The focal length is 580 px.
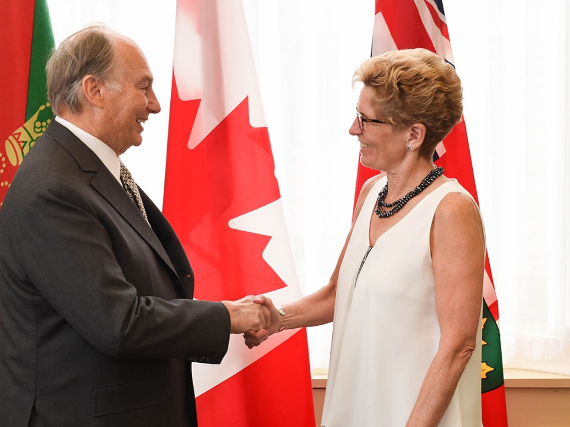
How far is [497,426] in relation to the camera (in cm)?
206

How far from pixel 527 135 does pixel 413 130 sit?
110 cm

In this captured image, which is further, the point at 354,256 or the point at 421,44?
the point at 421,44

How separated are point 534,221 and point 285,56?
1.23m

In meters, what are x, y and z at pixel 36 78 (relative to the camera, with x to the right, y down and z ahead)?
(-0.88, -0.48, 2.01)

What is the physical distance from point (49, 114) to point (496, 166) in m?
1.75

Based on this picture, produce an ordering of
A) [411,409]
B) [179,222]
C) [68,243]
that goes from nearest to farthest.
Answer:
[68,243] < [411,409] < [179,222]

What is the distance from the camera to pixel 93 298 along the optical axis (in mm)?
1192

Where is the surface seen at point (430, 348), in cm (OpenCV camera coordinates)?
(36, 33, 144)

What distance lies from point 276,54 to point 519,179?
110 centimetres

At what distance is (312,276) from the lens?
2.42 meters

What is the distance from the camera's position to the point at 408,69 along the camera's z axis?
4.94ft

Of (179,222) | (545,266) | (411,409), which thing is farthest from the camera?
(545,266)

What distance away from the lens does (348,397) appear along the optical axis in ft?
5.08

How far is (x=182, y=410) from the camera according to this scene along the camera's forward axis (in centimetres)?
149

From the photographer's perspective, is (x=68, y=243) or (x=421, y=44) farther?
(x=421, y=44)

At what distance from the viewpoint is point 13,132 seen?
200cm

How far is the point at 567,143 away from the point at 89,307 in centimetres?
191

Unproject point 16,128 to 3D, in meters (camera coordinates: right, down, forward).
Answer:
(-0.95, -0.30, 2.00)

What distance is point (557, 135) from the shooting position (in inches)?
92.3

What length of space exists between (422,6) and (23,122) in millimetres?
1471

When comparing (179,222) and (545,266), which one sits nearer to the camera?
(179,222)

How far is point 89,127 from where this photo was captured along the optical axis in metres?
1.42
